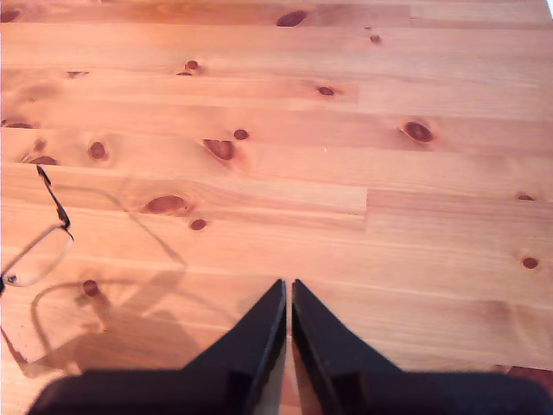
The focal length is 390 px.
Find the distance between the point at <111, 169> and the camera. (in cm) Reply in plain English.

The point at <111, 169> sits 40.1 cm from the camera.

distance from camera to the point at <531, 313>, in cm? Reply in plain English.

Looking through the camera, the point at <531, 313> is about 29.5 cm away.

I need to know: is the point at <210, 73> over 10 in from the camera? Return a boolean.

True

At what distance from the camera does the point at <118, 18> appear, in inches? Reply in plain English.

Seen from the camera, the point at <118, 18> lies at a depth of 21.4 in.

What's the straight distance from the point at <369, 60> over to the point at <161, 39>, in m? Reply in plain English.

Straight-line distance, the point at <369, 60> to the point at <161, 39>: 0.268 m.

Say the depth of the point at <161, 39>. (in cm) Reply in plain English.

In this image, the depth of the point at <161, 39> is roughly 51.0 cm.

